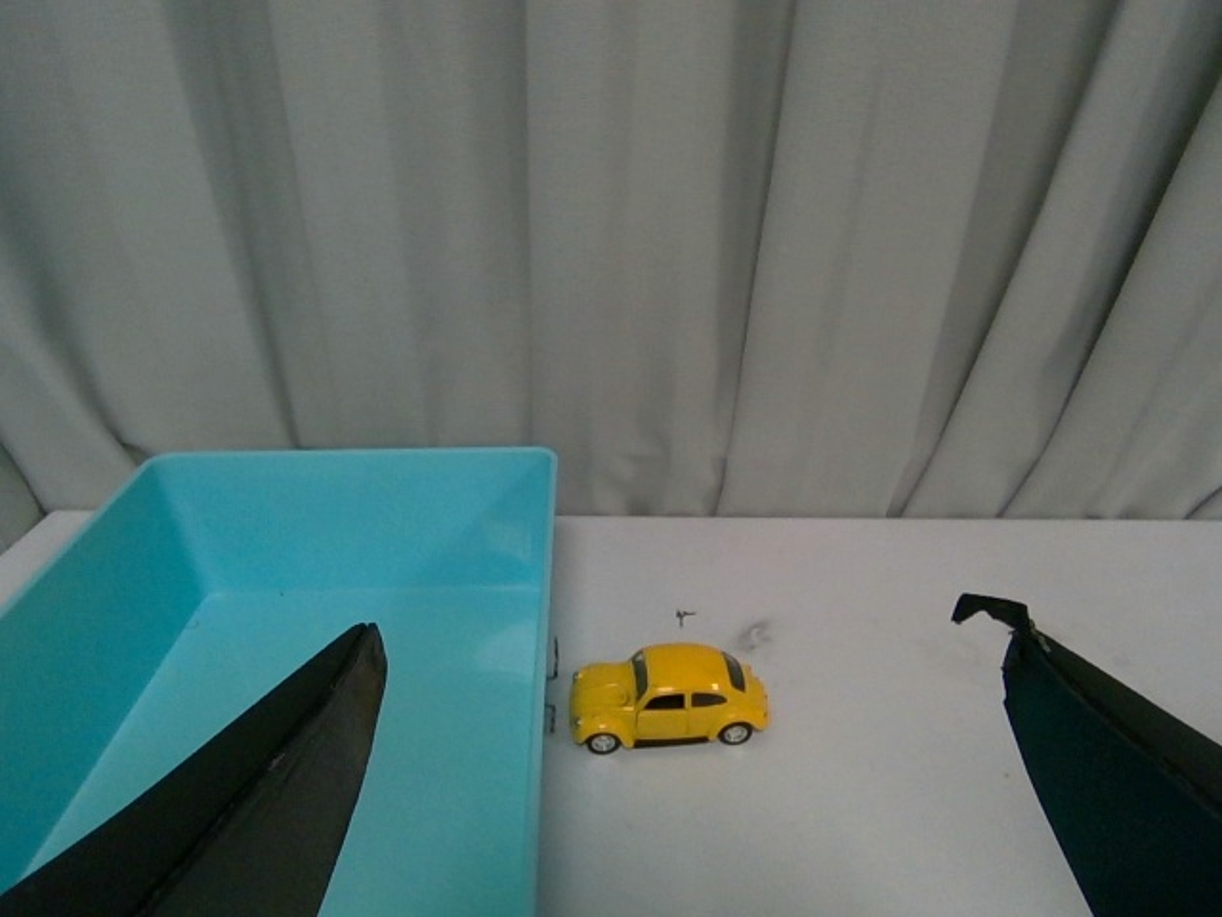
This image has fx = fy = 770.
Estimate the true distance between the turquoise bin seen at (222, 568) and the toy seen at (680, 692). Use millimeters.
304
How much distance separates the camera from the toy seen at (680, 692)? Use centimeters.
38.5
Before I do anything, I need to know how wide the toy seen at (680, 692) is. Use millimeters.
49
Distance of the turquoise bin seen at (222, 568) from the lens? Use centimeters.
48.3
